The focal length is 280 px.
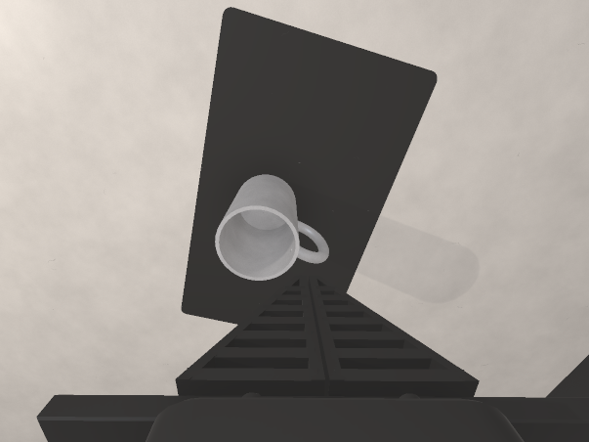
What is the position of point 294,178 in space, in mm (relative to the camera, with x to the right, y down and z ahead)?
(-1, -45, 295)

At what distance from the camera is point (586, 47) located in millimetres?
256

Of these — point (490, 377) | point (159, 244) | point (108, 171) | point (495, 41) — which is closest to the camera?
point (495, 41)

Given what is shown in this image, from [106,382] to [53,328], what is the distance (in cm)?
11.8

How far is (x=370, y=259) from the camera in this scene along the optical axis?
337 mm

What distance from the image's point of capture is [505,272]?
1.143 ft

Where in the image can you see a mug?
(264, 233)

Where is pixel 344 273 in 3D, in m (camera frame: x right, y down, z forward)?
(0.061, 0.065, 0.343)

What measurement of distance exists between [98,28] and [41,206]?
198 millimetres

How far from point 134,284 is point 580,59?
52.2 cm

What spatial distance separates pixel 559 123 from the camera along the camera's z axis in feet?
0.923

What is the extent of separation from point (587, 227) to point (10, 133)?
0.632m

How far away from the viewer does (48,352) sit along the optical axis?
384mm

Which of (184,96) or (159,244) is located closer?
(184,96)

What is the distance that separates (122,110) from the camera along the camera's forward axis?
10.44 inches

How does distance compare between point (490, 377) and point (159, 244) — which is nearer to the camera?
point (159, 244)

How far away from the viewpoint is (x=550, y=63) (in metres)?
0.260

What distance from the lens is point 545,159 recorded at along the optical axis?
295 millimetres
